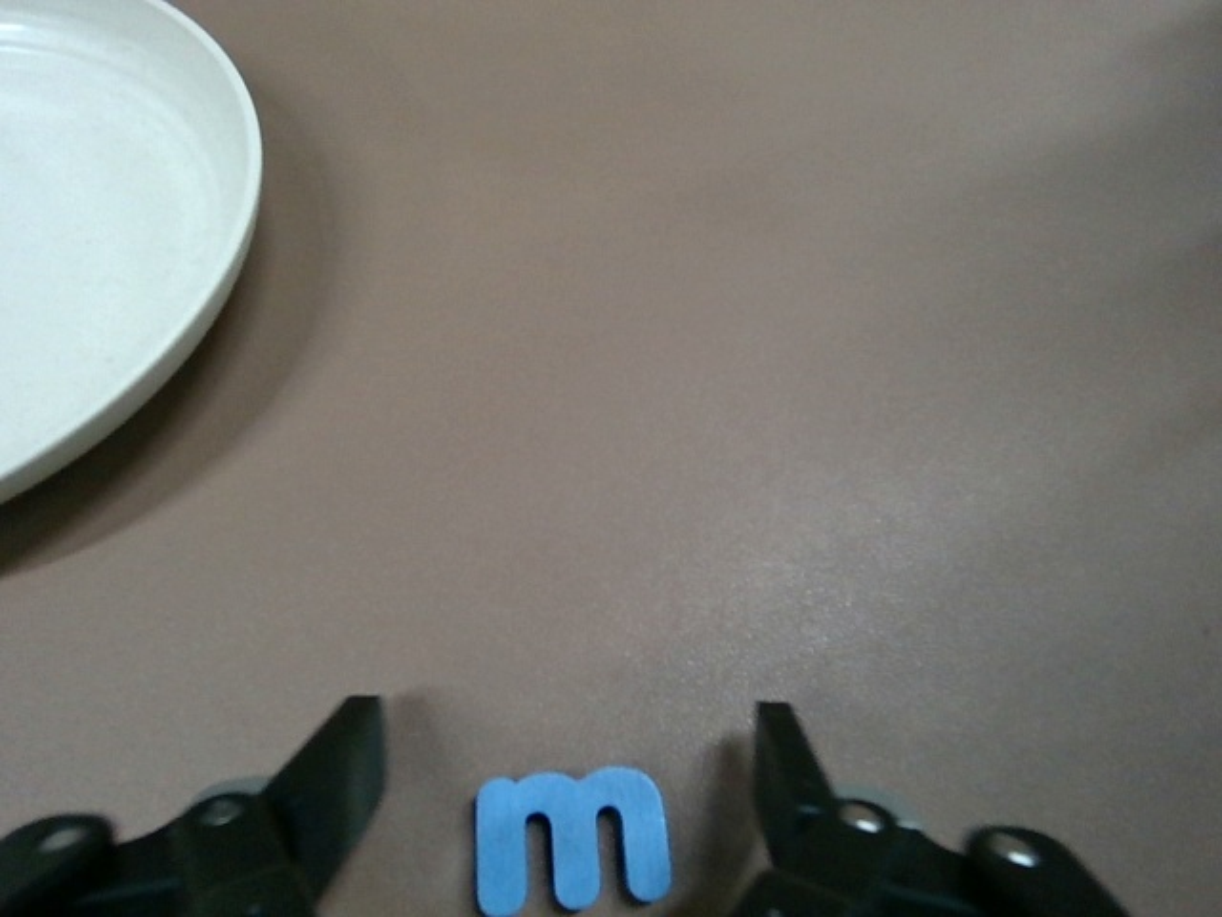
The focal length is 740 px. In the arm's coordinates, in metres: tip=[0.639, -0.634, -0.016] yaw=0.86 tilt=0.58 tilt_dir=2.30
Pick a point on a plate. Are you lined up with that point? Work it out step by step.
Plate: at (128, 125)
Spot straight below the gripper: (570, 746)
Error right in the image ≈ -0.137 m
Error up in the image ≈ 0.174 m
Image right, in the arm's axes = (cos(yaw), sin(yaw)) = (cos(0.86), sin(0.86)) = (0.652, 0.758)
Image up, in the arm's axes = (-sin(yaw), cos(yaw)) = (-0.758, 0.652)
Move = error right · image right + error up · image up = -0.137 · (0.652, 0.758) + 0.174 · (-0.758, 0.652) = (-0.221, 0.010) m
Goal = tip + move = (0.639, -0.634) + (-0.221, 0.010) = (0.418, -0.624) m
Length of the move = √((-0.221)² + 0.010²) = 0.221 m
Lined up (within 0.02 m)? 0.221 ≥ 0.02, so no
